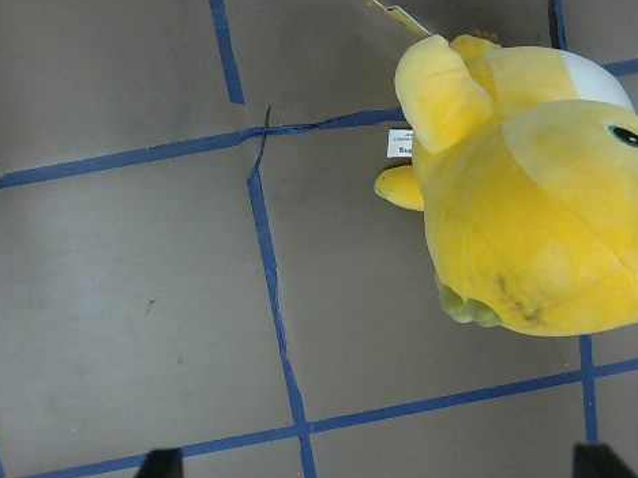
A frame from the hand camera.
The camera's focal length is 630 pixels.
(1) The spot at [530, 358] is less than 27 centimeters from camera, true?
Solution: No
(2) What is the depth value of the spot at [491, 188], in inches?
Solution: Maybe 10.7 inches.
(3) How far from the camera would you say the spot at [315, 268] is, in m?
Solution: Looks like 0.480 meters.
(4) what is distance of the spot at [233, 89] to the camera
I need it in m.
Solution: Approximately 0.448 meters.
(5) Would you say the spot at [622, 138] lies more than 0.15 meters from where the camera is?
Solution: Yes
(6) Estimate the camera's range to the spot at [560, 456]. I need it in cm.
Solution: The depth is 52.8 centimeters.
